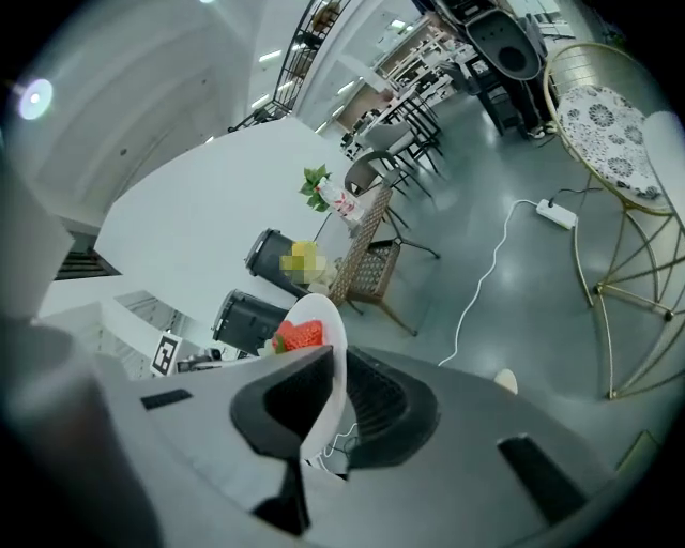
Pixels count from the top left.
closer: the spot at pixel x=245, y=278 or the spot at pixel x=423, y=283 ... the spot at pixel x=423, y=283
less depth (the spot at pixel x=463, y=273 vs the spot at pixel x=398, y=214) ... the spot at pixel x=463, y=273
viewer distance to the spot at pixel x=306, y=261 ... 0.712 m
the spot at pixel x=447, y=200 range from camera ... 1.131 m
